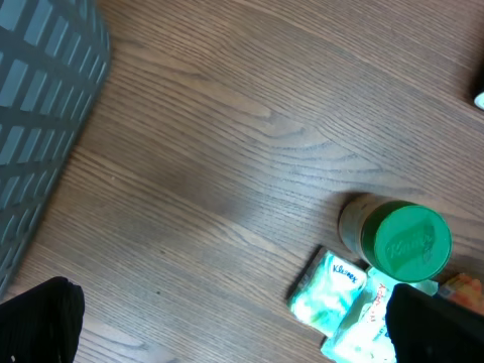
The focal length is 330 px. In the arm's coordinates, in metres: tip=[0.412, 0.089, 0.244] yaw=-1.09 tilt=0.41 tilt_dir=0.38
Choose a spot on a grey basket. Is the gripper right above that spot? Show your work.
Grey basket: at (9, 62)
Spot straight below the gripper: (219, 203)
Gap right in the image ≈ -0.109 m
Gap up in the image ≈ 0.090 m
Image right, in the arm's axes = (cos(yaw), sin(yaw)) = (cos(-1.09), sin(-1.09)) = (0.462, -0.887)
Image up, in the arm's axes = (-sin(yaw), cos(yaw)) = (0.887, 0.462)
Move = gap right · image right + gap up · image up = -0.109 · (0.462, -0.887) + 0.090 · (0.887, 0.462) = (0.029, 0.138) m
New position = tip + move = (0.412, 0.089) + (0.029, 0.138) = (0.441, 0.227) m
Distance to move = √(0.029² + 0.138²) = 0.141 m
Lined up (within 0.02 m)? 0.141 ≥ 0.02, so no
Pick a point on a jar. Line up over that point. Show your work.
Jar: at (396, 233)
Spot straight below the gripper: (219, 203)
Gap right in the image ≈ 0.142 m
Gap up in the image ≈ -0.015 m
Image right, in the arm's axes = (cos(yaw), sin(yaw)) = (cos(-1.09), sin(-1.09)) = (0.462, -0.887)
Image up, in the arm's axes = (-sin(yaw), cos(yaw)) = (0.887, 0.462)
Move = gap right · image right + gap up · image up = 0.142 · (0.462, -0.887) + (-0.015) · (0.887, 0.462) = (0.052, -0.133) m
New position = tip + move = (0.412, 0.089) + (0.052, -0.133) = (0.464, -0.044) m
Distance to move = √(0.052² + (-0.133)²) = 0.143 m
Lined up before moving (within 0.02 m)? 0.143 ≥ 0.02, so no
